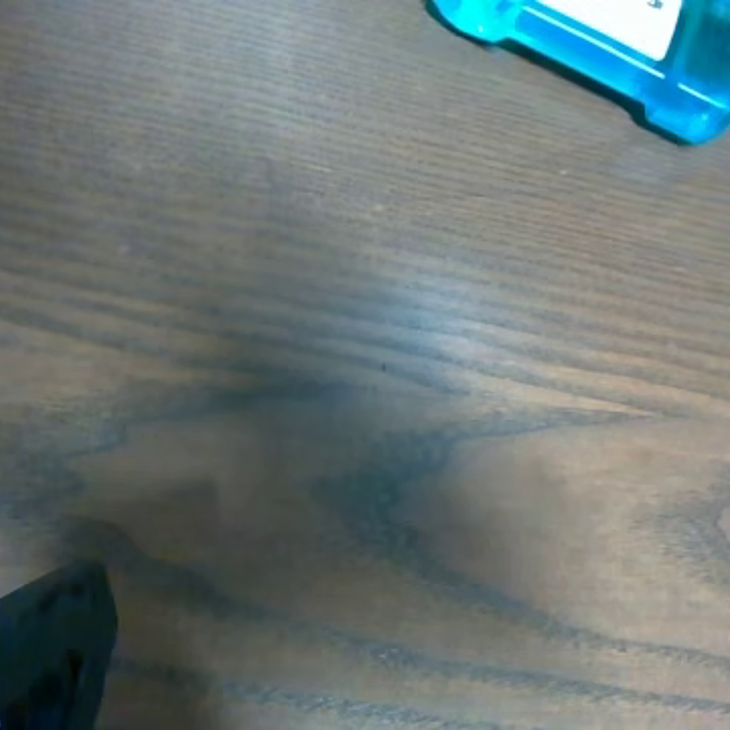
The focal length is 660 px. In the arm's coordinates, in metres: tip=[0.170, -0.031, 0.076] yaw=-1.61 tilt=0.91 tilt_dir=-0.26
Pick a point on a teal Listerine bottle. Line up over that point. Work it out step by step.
Teal Listerine bottle: at (668, 51)
Going straight down, the gripper lands at: (327, 624)
Error right in the image ≈ 0.110 m
Error up in the image ≈ 0.204 m
Image right, in the arm's axes = (cos(yaw), sin(yaw)) = (cos(-1.61), sin(-1.61)) = (-0.039, -0.999)
Image up, in the arm's axes = (-sin(yaw), cos(yaw)) = (0.999, -0.039)
Move = error right × image right + error up × image up = 0.110 × (-0.039, -0.999) + 0.204 × (0.999, -0.039) = (0.200, -0.118) m
Goal = tip + move = (0.170, -0.031) + (0.200, -0.118) = (0.370, -0.149) m
Length of the move = √(0.200² + (-0.118)²) = 0.232 m
Lined up before moving (within 0.02 m)? 0.232 ≥ 0.02, so no
